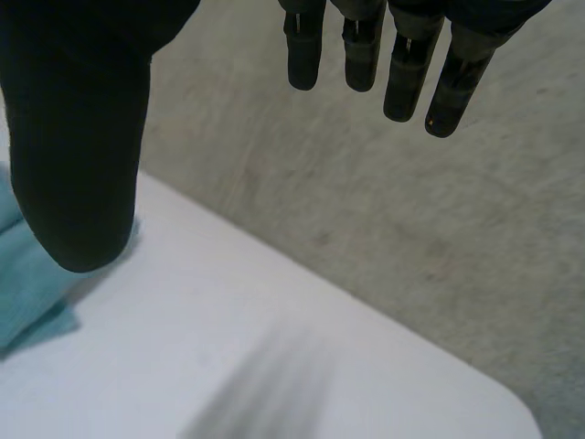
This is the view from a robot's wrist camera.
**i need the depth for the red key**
This image doesn't seem to have a red key in it.

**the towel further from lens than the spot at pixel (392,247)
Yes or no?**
no

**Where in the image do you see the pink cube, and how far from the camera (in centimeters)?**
I can't see the pink cube here.

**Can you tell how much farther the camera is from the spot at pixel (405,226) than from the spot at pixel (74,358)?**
How much farther the spot at pixel (405,226) is than the spot at pixel (74,358) from the camera: 29.2 centimetres.

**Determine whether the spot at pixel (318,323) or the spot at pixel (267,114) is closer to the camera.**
Of the spot at pixel (318,323) and the spot at pixel (267,114), the camera is closer to the spot at pixel (318,323).

